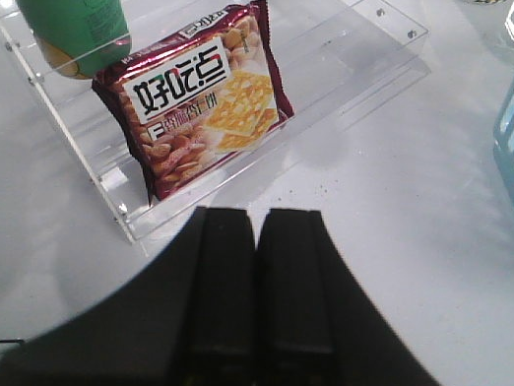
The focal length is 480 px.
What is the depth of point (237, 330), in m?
0.074
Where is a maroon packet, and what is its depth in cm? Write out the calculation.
Location: (195, 98)
Edge pixels: (126, 137), (274, 60)
Apparent size = √((274 − 126)² + (137 − 60)²) = 167 px
True size ≈ 13.5 cm
Distance from the camera = focal length × true size / apparent size = 480 × 13.5 / 167 = 38.8 cm
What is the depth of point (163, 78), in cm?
34.5
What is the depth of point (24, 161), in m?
0.445
